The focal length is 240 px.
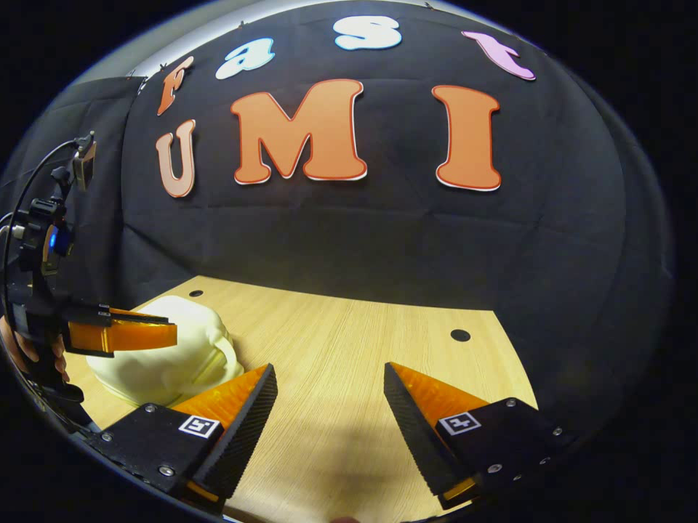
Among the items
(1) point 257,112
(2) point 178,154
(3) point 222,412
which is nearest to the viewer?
(3) point 222,412

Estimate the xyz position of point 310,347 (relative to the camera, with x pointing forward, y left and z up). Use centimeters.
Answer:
(48.5, 8.4, -21.9)

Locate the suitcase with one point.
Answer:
(170, 356)

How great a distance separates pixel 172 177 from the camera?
60.1 cm

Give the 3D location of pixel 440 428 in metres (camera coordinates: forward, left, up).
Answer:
(0.065, -0.039, -0.075)

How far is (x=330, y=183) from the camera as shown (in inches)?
21.08

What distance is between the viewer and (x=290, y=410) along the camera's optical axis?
31.3 centimetres

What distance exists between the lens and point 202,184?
59.7cm

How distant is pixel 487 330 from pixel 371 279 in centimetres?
37.3

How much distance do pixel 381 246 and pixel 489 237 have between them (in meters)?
0.288

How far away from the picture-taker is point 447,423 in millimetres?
66

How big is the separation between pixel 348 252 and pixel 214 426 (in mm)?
573

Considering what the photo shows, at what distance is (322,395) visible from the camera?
353 mm

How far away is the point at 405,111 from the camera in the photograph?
0.419 m

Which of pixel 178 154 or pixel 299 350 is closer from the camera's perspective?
pixel 299 350

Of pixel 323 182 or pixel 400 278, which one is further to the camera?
pixel 400 278

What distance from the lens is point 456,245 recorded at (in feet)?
1.793

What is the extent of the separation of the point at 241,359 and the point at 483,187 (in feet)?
2.309
